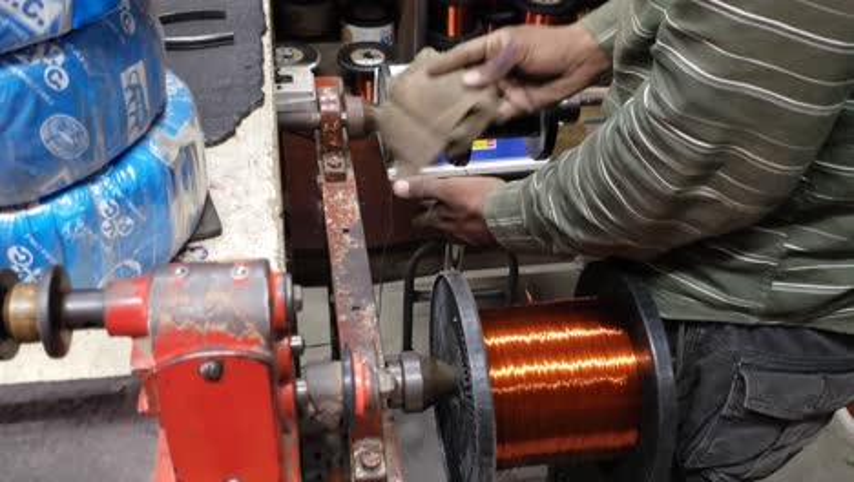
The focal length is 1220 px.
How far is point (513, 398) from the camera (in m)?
1.176
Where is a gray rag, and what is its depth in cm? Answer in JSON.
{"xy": [433, 115], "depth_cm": 125.7}
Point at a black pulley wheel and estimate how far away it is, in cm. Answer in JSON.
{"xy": [53, 313], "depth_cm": 85.3}
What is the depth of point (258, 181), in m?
1.197
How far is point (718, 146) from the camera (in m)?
0.969
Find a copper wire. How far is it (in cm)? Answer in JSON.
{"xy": [561, 384], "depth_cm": 118.7}
